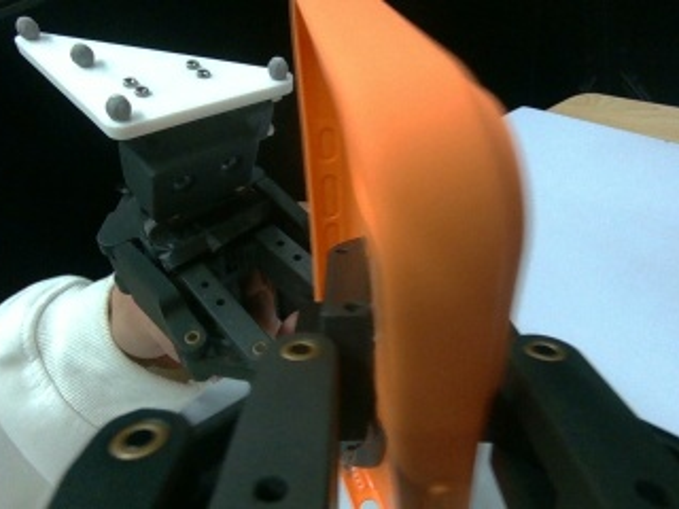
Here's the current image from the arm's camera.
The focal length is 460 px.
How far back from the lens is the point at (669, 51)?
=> 1228mm
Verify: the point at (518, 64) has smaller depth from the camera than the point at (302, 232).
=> No
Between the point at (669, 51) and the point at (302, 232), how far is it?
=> 1488mm
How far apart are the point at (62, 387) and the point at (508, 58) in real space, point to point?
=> 1408mm
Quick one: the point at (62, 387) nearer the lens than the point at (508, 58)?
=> Yes
